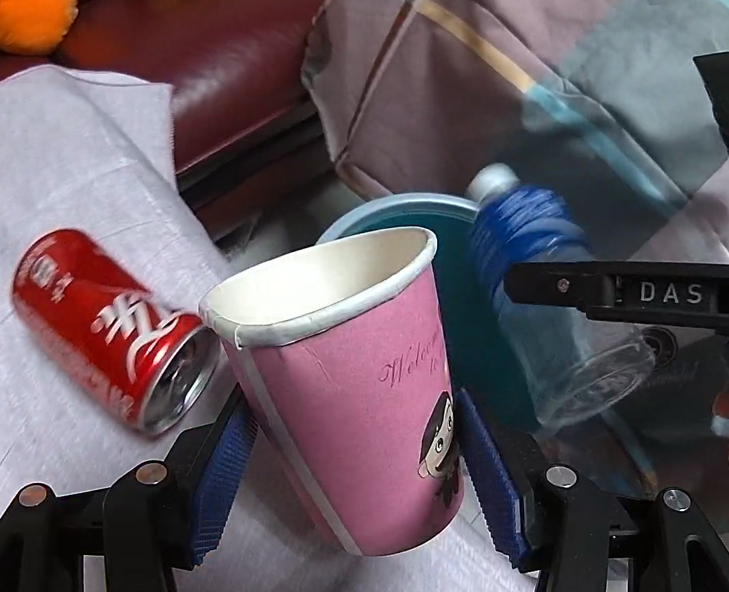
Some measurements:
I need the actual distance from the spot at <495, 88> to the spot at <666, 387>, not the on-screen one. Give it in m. They're about 0.327 m apart.
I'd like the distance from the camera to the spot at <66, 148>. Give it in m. Its depth is about 0.241 m.
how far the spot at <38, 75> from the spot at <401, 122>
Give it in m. I'd say 0.379 m.
